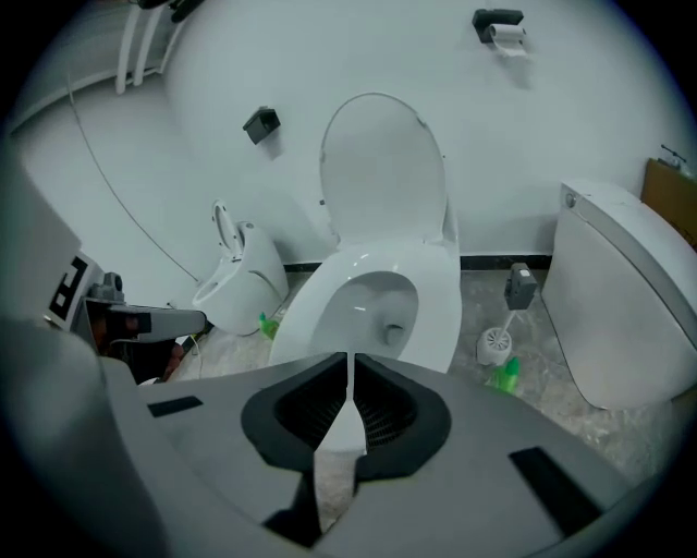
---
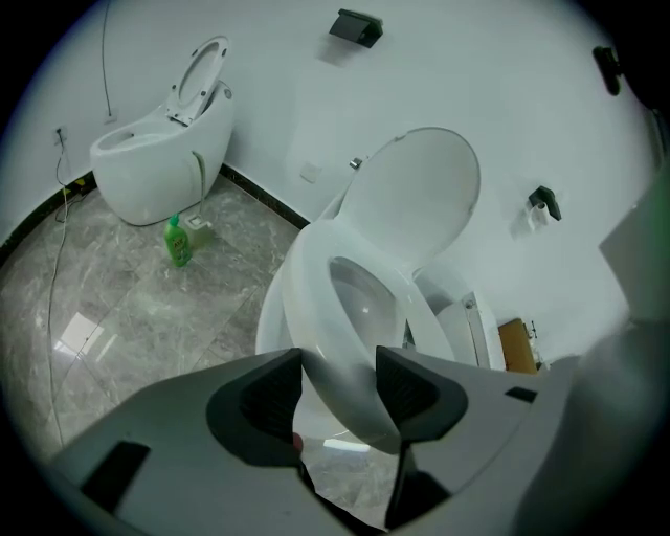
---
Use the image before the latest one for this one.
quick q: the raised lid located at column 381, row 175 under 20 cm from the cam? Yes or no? no
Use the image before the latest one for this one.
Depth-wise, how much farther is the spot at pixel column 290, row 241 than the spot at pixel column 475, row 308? 60.0 cm
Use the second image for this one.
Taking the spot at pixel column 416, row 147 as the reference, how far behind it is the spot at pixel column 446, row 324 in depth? 39.4 cm
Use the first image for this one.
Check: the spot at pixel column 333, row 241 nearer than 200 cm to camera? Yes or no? yes
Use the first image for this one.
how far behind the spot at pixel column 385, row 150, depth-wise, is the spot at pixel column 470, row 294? 30.1 cm
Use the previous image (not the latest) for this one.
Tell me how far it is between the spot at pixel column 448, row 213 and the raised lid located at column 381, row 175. 19.5 cm
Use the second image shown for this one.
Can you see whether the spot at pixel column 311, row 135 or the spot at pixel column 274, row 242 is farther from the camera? the spot at pixel column 274, row 242
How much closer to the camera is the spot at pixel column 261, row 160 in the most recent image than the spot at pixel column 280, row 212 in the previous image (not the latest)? 29.6 cm
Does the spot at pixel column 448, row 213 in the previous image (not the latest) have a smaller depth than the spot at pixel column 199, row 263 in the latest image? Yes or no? yes
